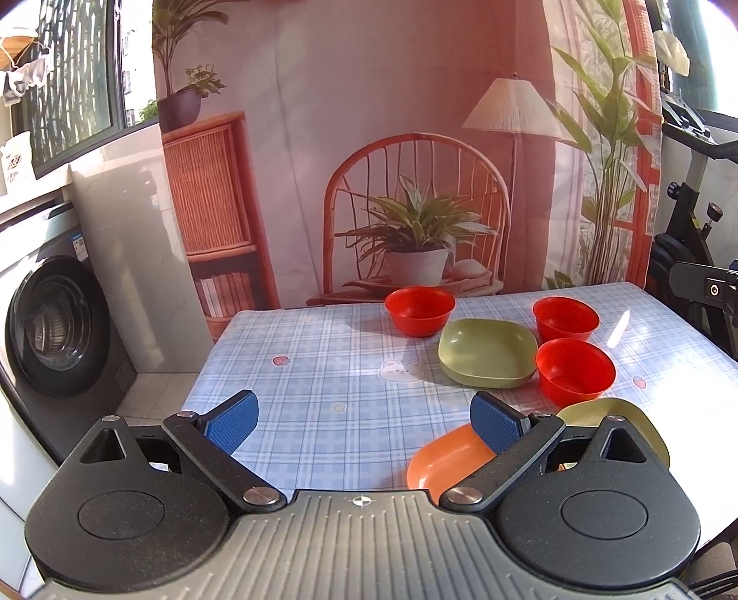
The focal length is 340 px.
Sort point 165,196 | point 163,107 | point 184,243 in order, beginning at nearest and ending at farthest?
point 163,107
point 184,243
point 165,196

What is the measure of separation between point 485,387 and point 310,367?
258 mm

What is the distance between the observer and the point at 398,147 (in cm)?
62.5

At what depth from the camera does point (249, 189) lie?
65.4 cm

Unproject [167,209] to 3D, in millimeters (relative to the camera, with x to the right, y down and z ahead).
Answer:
(-671, -352, 1021)

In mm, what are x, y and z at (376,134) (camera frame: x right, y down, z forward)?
(28, -346, 612)

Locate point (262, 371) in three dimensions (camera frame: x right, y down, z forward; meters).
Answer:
(-0.155, 0.093, 0.515)

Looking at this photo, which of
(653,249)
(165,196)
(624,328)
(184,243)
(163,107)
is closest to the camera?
(624,328)

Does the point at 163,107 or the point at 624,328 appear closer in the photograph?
the point at 624,328

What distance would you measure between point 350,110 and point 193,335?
3.481 feet

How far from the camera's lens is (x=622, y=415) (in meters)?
0.328

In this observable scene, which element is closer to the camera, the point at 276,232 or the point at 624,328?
the point at 624,328

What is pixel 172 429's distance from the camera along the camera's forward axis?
0.083 metres

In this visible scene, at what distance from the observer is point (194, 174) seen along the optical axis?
0.628 metres

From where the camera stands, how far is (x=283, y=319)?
25.82 inches

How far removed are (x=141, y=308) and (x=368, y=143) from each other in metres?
1.120

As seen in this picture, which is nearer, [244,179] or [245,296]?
[244,179]

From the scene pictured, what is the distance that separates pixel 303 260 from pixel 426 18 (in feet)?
1.931

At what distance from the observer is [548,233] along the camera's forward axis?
72.6cm

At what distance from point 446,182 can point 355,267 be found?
27.0 centimetres

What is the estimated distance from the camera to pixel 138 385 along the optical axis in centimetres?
129.2

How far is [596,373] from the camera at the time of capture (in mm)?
392

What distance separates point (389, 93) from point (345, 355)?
1.630ft
